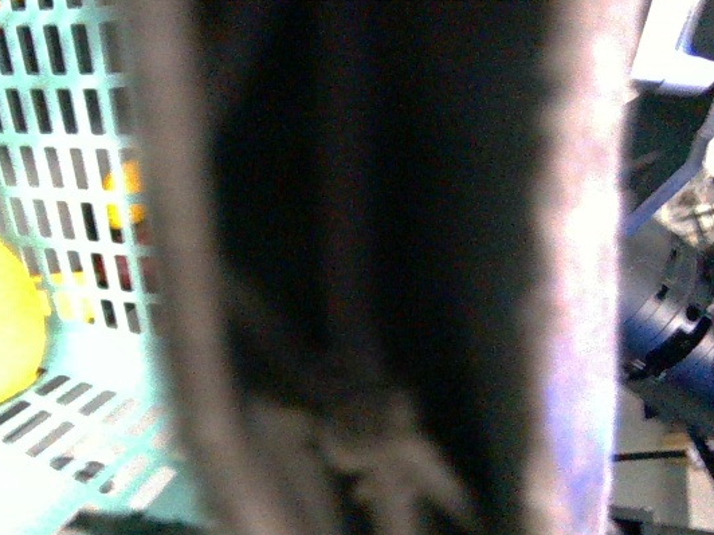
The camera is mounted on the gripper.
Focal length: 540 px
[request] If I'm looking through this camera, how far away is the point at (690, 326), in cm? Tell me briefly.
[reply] The range from the camera to the point at (690, 326) is 17.7 centimeters.
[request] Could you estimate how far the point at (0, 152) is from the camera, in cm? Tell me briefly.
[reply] The range from the camera to the point at (0, 152) is 26.5 centimeters.
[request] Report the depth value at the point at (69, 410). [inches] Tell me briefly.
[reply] The range from the camera to the point at (69, 410) is 9.9 inches.
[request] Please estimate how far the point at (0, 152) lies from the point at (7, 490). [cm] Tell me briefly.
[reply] A string stretched from the point at (0, 152) to the point at (7, 490) would measure 16.2 centimeters.
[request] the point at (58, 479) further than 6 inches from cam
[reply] yes
